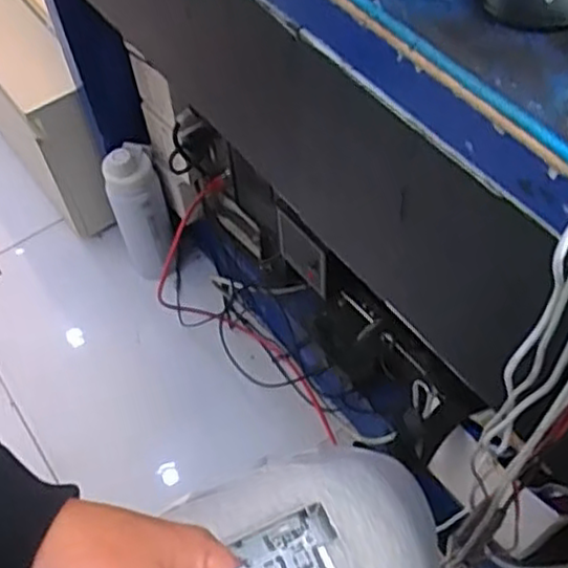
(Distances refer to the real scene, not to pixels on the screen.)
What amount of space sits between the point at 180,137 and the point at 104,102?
180 mm

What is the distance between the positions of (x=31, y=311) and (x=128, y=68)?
554mm

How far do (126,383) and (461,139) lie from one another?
1163mm

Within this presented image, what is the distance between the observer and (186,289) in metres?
1.27

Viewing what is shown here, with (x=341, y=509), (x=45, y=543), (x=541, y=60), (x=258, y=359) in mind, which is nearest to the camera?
(x=45, y=543)

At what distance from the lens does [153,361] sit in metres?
1.37

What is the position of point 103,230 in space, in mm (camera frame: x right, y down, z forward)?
(-327, -98, 1309)

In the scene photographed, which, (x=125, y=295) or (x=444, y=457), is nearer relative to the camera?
(x=444, y=457)

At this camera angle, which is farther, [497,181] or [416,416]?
[416,416]

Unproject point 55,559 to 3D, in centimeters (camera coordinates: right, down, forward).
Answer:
(-9.1, 11.0, 29.2)

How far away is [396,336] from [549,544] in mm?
290

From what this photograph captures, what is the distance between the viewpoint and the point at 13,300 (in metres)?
1.30

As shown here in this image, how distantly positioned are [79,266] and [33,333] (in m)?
0.17

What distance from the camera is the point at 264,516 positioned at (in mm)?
417

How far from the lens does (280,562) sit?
31.9 cm

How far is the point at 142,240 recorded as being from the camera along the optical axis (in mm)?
1188

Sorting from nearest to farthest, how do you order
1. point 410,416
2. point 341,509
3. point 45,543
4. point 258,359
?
point 45,543
point 341,509
point 410,416
point 258,359

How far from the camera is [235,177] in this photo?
101.8 centimetres

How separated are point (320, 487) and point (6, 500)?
0.596 feet

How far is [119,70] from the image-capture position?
985 mm

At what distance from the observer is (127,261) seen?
123.3 centimetres

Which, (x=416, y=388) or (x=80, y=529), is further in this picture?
(x=416, y=388)

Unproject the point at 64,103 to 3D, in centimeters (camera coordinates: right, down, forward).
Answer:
(-32.9, -27.1, 107.7)
